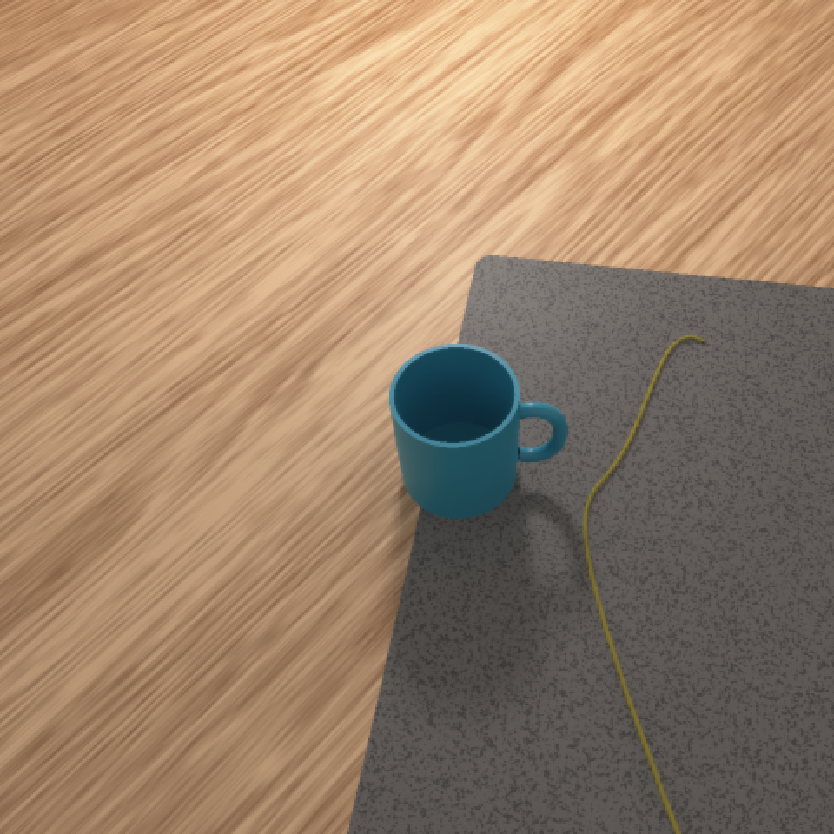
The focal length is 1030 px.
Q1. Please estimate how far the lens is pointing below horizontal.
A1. 53°.

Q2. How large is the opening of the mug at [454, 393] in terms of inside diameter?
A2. 0.074 m.

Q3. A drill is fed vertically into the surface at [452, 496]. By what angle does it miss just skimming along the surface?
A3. 1°.

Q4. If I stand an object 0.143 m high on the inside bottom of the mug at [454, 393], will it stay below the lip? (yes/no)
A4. No.

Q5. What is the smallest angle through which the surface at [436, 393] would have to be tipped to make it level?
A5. 89°.

